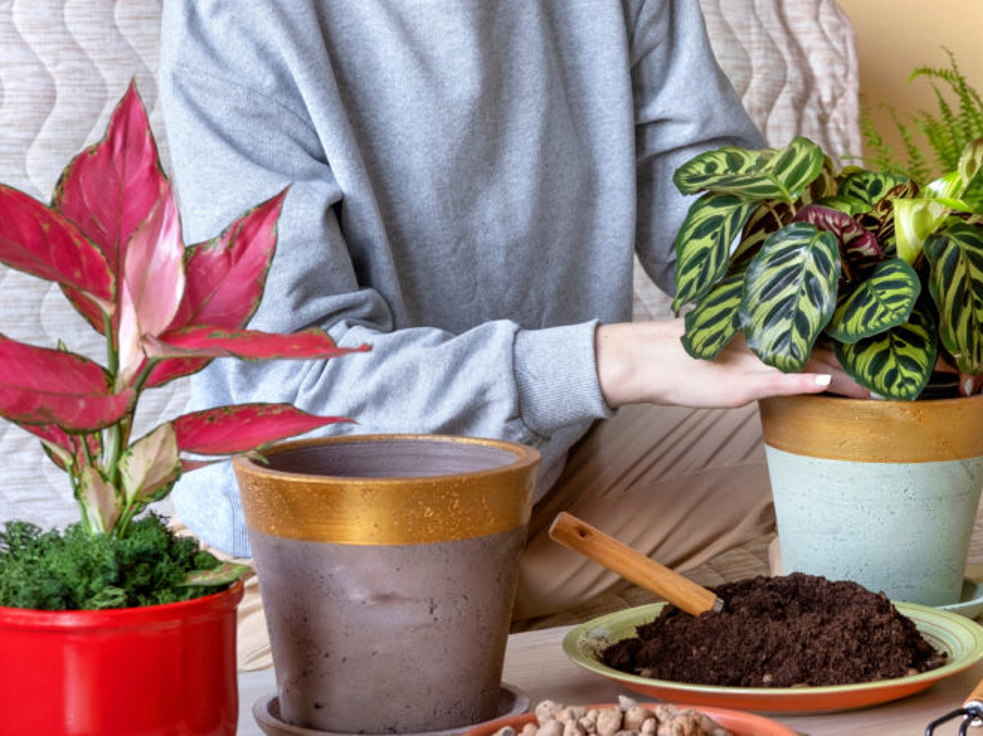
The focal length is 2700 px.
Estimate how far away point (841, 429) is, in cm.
162.8
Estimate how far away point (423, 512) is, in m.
1.383
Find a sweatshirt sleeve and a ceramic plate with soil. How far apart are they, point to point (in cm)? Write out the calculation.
Sweatshirt sleeve: at (332, 293), depth: about 183.2 cm
Ceramic plate with soil: at (788, 650), depth: about 151.5 cm
Offset across the image: about 37.5 cm
Depth offset = 183.2 - 151.5 = 31.7 cm
Total distance = sqrt(offset across the image^2 + depth offset^2) = sqrt(37.5^2 + 31.7^2) = 49.1 cm
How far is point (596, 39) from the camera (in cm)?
206.6
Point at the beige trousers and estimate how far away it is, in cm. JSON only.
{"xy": [623, 499], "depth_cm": 202.7}
